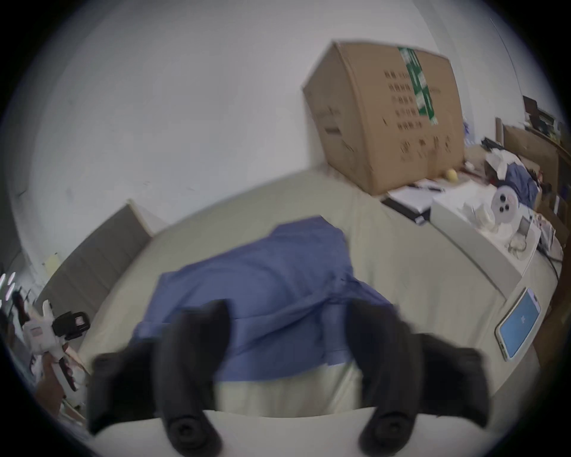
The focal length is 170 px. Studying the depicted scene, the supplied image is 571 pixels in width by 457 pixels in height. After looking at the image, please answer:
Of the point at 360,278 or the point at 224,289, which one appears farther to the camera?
the point at 224,289

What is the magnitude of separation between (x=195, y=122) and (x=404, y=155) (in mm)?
1121

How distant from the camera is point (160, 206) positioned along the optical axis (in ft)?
3.610

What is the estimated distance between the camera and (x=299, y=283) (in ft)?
1.072

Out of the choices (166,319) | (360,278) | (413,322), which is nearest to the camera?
(413,322)

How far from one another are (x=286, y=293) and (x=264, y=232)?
266mm

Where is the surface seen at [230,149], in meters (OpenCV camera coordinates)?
(-0.345, -0.496, 0.953)

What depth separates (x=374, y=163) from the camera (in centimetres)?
46.0

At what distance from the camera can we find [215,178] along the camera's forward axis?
1043 millimetres

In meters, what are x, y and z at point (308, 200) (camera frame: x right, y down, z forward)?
(0.088, -0.110, 0.642)

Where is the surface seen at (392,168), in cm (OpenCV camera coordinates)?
(35.3, -19.9, 46.3)

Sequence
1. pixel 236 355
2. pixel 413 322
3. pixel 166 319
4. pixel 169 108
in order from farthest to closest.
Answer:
1. pixel 169 108
2. pixel 166 319
3. pixel 236 355
4. pixel 413 322

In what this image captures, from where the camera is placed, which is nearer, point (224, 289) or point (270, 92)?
point (224, 289)

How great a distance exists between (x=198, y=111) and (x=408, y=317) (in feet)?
4.205

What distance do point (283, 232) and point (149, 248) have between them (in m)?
1.064

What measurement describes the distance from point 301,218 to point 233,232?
0.274 metres

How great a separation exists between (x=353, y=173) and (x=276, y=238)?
1.412ft

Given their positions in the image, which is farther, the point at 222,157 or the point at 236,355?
the point at 222,157

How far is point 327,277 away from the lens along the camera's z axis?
1.018ft

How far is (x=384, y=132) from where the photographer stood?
1.317 ft

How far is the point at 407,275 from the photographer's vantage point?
25.6 centimetres

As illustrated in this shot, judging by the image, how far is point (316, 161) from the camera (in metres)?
1.031

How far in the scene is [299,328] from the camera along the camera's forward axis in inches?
9.73
